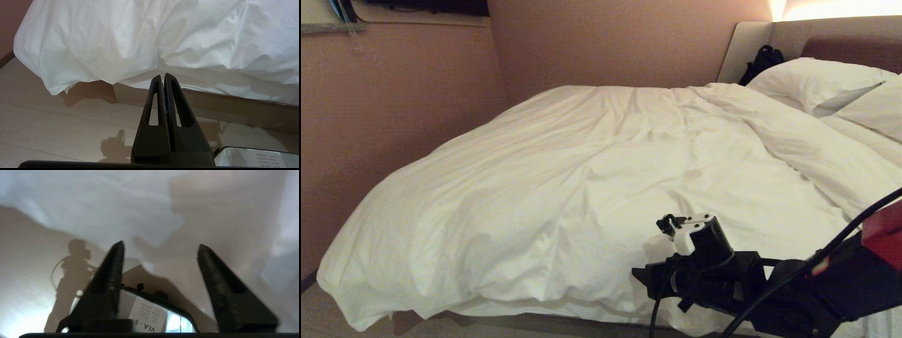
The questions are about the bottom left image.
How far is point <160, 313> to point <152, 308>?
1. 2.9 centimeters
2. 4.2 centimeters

1.

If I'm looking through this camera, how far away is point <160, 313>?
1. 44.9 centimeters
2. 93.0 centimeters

1.

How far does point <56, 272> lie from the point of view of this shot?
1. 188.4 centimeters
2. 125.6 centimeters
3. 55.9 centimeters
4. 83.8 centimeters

4.

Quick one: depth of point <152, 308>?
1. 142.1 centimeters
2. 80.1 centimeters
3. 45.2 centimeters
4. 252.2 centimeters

3.

